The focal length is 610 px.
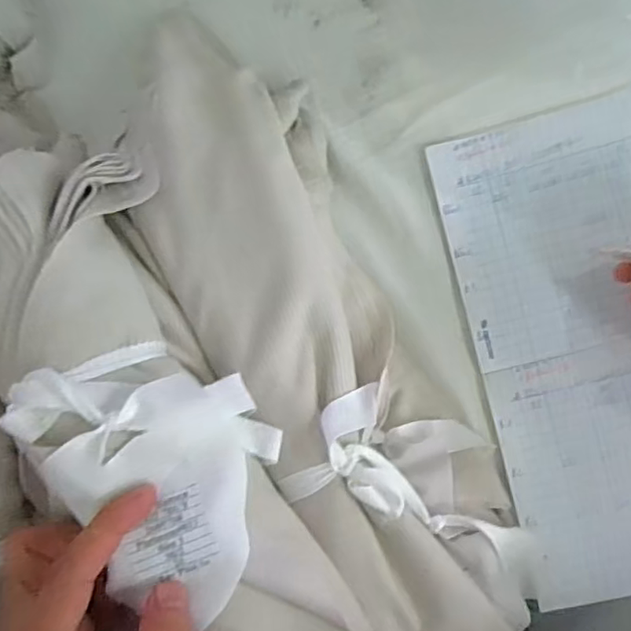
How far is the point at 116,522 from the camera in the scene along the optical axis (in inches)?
10.78

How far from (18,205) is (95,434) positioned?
13.3cm

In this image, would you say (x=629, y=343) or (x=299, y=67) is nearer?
(x=629, y=343)

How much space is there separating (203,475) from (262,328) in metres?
0.090

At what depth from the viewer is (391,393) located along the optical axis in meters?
0.362

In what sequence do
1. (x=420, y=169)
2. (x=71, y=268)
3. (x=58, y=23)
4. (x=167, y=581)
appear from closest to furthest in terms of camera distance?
(x=167, y=581)
(x=71, y=268)
(x=420, y=169)
(x=58, y=23)

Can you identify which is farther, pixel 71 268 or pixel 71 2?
pixel 71 2

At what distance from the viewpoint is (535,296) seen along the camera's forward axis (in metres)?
0.379

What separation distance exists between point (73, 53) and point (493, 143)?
1.073ft

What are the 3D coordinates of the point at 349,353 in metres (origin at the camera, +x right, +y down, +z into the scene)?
(0.021, 0.023, 0.348)

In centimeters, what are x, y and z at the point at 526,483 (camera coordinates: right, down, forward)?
(13.3, 10.6, 36.4)

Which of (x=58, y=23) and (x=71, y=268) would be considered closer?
(x=71, y=268)

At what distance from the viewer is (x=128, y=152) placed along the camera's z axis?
15.29 inches

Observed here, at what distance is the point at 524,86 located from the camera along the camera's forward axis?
15.80 inches

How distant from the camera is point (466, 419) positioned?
1.240 ft

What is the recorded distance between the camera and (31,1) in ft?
1.635

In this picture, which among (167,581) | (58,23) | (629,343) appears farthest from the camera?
(58,23)

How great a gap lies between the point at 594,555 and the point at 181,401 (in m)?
0.266

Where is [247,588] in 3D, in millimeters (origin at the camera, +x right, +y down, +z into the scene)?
(-31, 130, 283)

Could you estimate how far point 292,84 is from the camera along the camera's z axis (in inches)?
16.72

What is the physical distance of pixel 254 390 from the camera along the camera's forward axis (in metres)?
0.328

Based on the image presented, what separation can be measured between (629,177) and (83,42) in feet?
1.357

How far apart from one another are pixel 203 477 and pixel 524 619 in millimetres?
214
